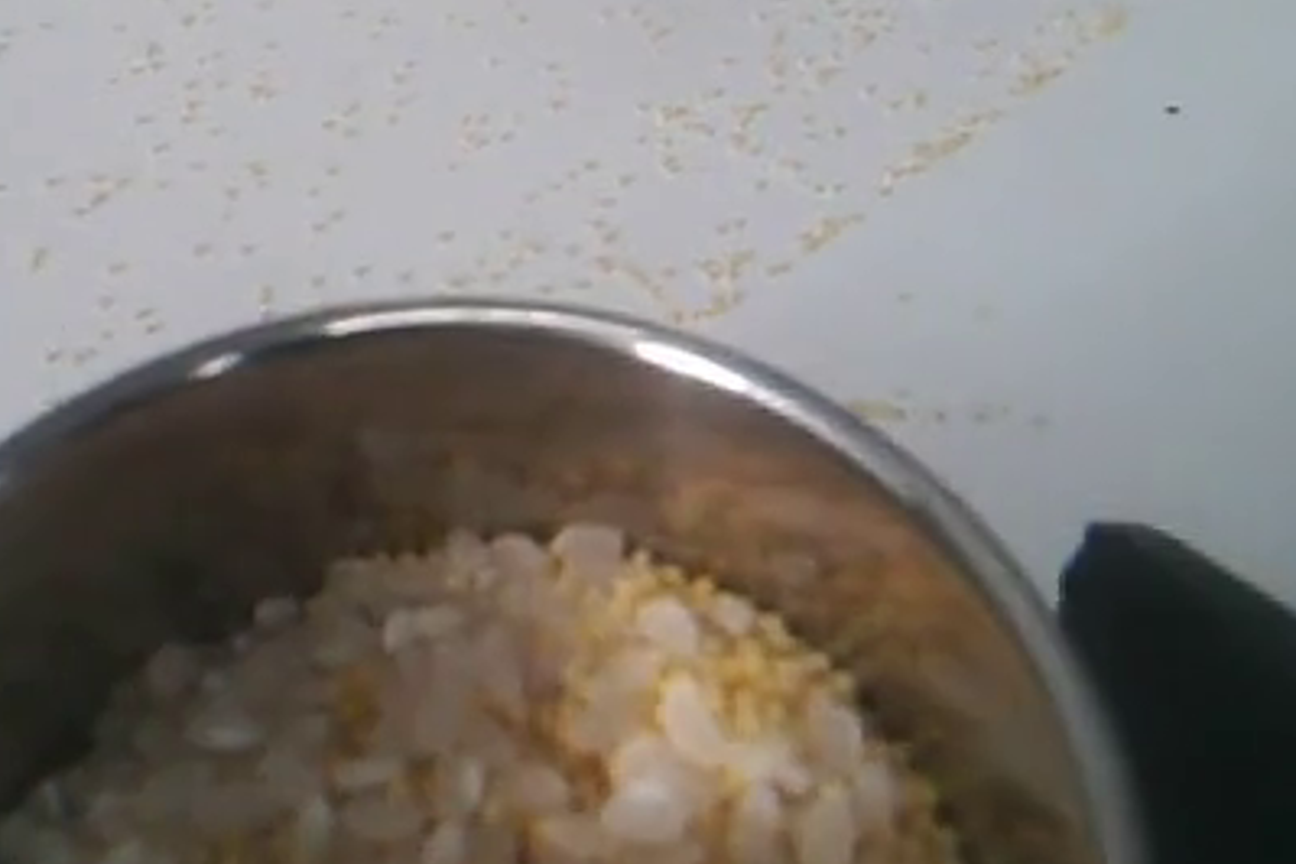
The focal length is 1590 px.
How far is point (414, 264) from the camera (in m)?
0.23
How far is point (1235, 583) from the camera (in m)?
0.10
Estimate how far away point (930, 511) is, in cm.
10.2
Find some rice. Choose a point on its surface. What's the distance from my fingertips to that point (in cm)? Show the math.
Where the fingertips would meet: at (443, 644), depth ≈ 12.0 cm
Rice: at (508, 800), depth ≈ 10.4 cm
Ahead = object depth - fingertip depth = 10.4 - 12.0 = -1.6 cm
Right of the fingertips ≈ 0.4 cm
Down from the fingertips ≈ 0.6 cm
Distance = √(ahead² + right² + down²) = √((-1.6)² + 0.4² + 0.6²) = 1.8 cm
